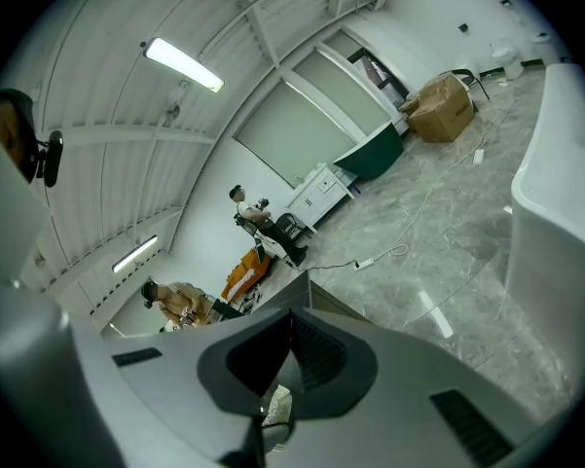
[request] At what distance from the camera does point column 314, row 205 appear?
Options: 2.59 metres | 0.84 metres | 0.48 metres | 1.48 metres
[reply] 2.59 metres
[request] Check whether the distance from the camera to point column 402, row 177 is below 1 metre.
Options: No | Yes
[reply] No
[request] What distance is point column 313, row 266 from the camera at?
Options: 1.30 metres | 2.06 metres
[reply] 2.06 metres
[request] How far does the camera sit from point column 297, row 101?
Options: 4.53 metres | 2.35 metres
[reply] 2.35 metres
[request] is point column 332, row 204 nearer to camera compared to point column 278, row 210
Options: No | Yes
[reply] Yes
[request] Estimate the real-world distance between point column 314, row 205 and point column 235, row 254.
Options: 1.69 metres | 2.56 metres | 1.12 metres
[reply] 2.56 metres
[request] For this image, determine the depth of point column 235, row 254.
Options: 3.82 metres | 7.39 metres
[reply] 3.82 metres
